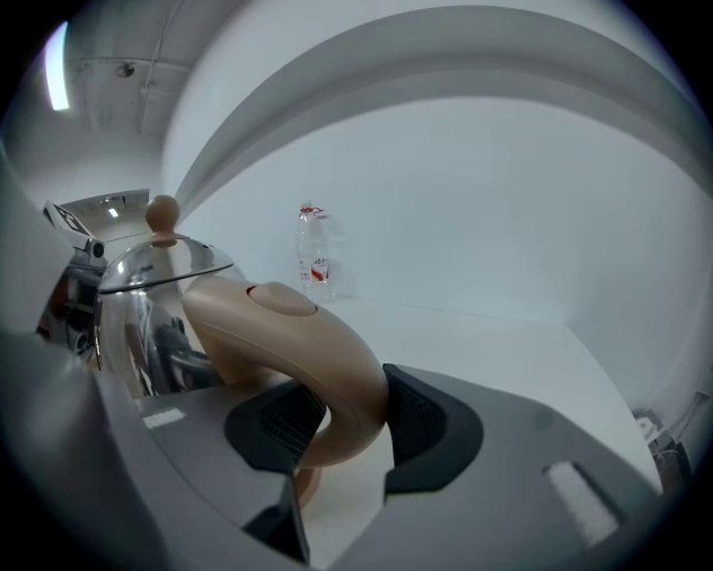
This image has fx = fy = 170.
the point at column 423, row 304 to the curved beige handle at column 301, row 348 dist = 42.7 centimeters
distance from camera to the point at column 267, row 335 = 6.8 centimeters
estimated depth of the curved beige handle at column 301, row 348 = 7.0 centimeters
